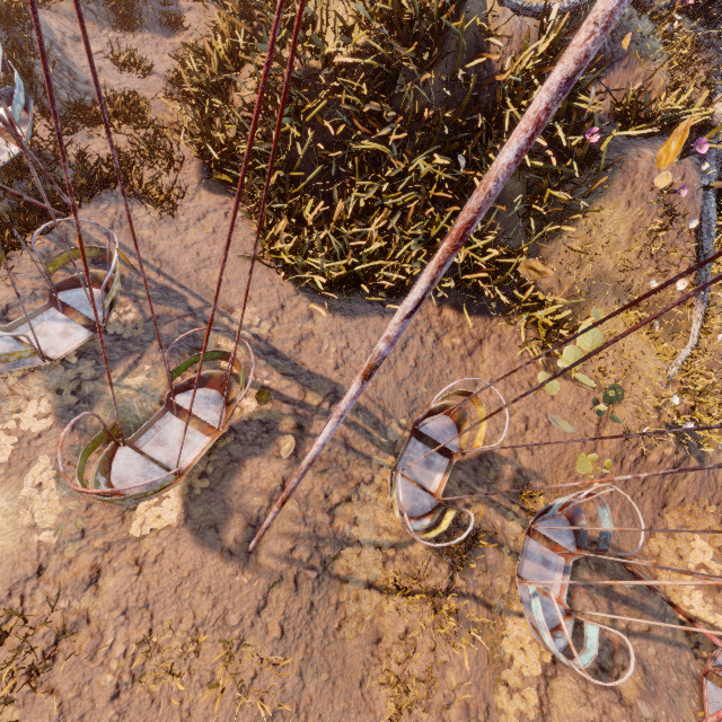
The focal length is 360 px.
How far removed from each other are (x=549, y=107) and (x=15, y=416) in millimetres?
6955

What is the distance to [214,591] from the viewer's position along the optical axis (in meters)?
4.61

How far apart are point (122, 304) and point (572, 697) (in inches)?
379

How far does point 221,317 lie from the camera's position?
6656mm

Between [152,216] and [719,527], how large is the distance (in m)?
14.0

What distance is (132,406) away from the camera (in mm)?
5457

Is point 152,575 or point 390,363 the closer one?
point 152,575

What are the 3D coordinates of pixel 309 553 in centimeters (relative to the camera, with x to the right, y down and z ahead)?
(-75, 280, 525)

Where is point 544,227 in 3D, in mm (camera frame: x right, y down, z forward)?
(4011, -2925, 7898)

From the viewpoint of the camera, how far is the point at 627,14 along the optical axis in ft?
27.1

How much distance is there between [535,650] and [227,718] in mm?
4566

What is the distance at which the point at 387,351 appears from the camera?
2.06m

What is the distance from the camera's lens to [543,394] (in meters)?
8.00

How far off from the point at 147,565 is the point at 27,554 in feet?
4.23

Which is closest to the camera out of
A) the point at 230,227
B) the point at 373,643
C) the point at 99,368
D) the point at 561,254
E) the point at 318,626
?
the point at 230,227

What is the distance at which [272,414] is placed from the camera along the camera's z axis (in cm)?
621

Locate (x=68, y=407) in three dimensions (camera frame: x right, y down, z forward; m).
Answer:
(-4.28, 0.68, 5.28)

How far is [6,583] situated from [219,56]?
10.1 meters

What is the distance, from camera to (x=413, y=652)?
494 centimetres

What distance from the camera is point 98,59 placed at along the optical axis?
925 cm

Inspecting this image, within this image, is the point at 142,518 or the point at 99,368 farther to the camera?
the point at 99,368

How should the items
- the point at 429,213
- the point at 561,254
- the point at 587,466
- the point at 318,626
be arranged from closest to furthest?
1. the point at 318,626
2. the point at 587,466
3. the point at 429,213
4. the point at 561,254

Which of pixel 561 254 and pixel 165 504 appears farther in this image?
pixel 561 254
